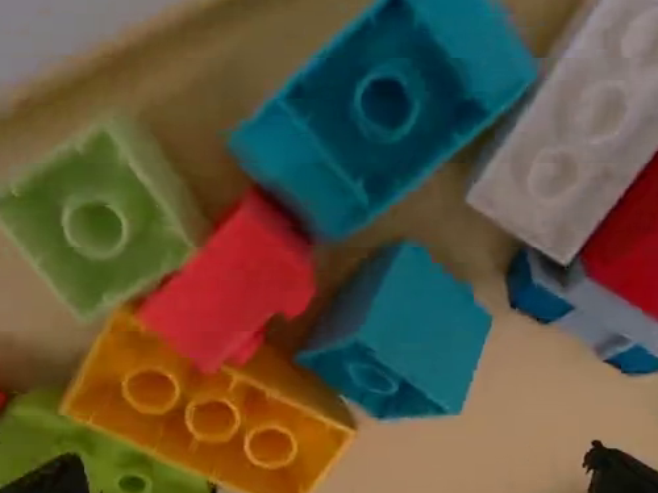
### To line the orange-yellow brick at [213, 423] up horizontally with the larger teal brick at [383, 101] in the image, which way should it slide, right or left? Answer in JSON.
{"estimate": "right"}

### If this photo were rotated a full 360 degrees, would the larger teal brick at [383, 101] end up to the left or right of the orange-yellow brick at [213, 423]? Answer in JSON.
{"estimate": "right"}

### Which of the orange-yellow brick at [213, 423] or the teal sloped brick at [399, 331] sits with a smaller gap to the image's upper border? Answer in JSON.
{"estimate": "the teal sloped brick"}

